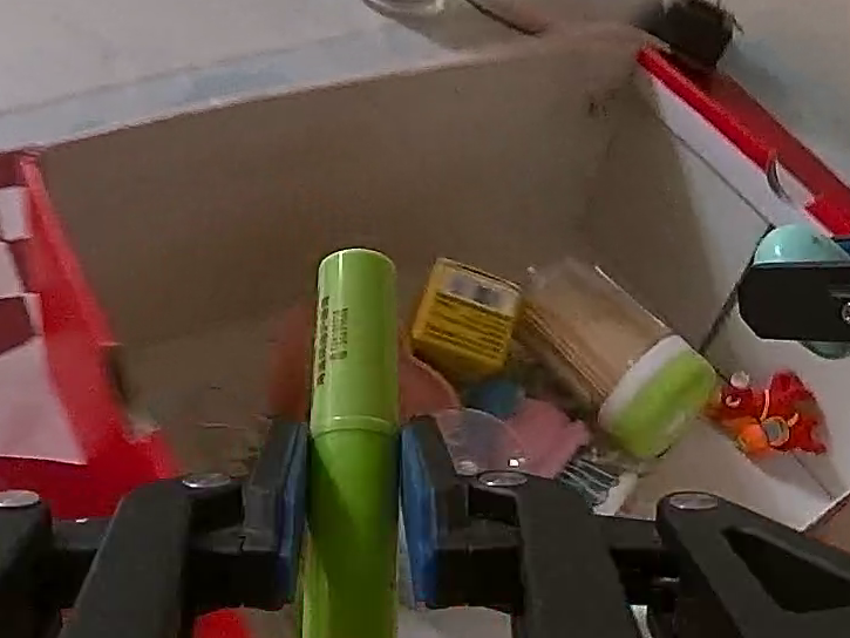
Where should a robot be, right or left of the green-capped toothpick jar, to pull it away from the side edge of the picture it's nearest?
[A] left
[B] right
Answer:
A
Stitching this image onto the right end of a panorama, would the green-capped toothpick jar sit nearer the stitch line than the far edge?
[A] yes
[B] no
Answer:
B
